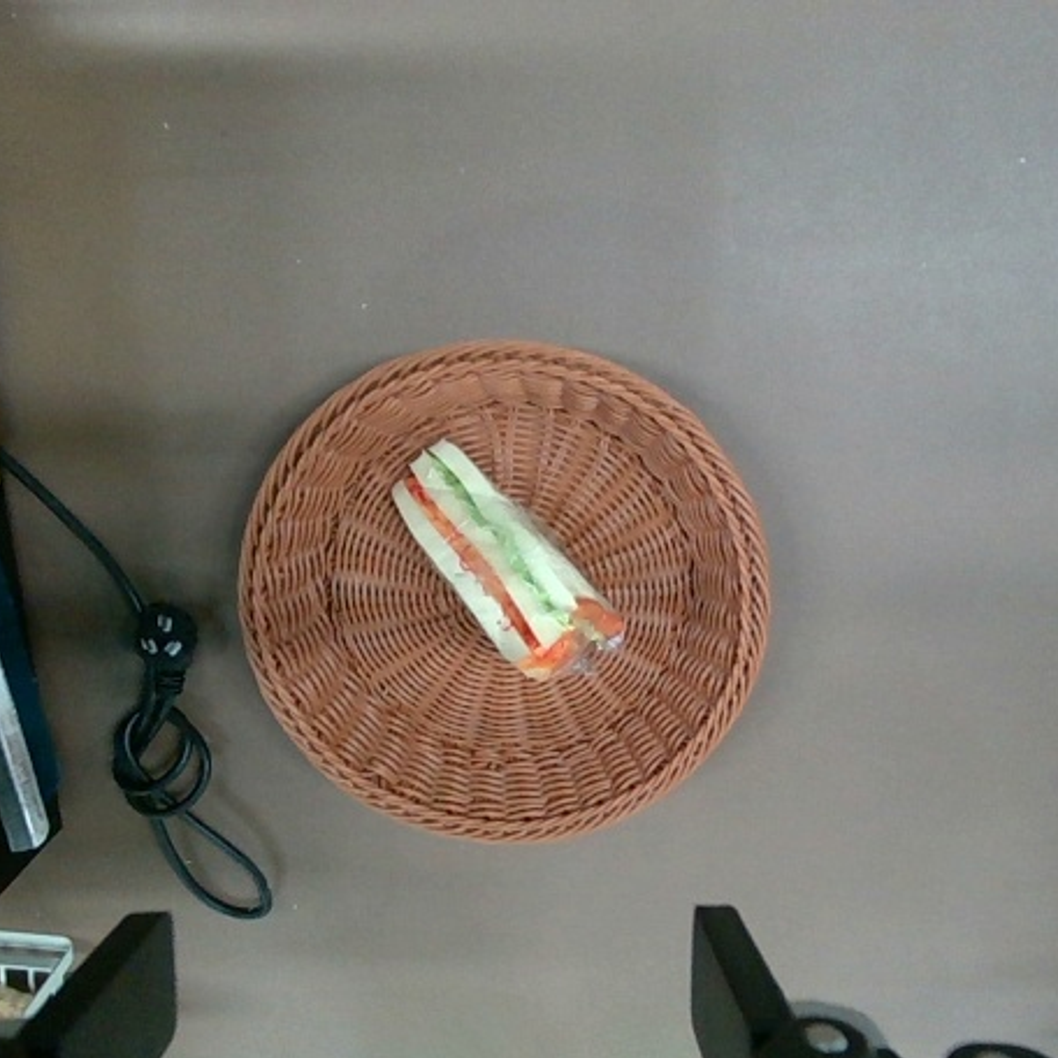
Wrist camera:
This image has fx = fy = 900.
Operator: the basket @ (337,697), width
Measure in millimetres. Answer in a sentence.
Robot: The basket @ (337,697) is approximately 294 millimetres in width.
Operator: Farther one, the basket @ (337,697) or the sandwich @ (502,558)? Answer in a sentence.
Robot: Given the basket @ (337,697) and the sandwich @ (502,558), the farther one from the lens is the basket.
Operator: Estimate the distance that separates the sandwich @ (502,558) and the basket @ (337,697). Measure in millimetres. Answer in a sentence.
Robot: The segment joining the sandwich @ (502,558) and the basket @ (337,697) has a length of 157 millimetres.
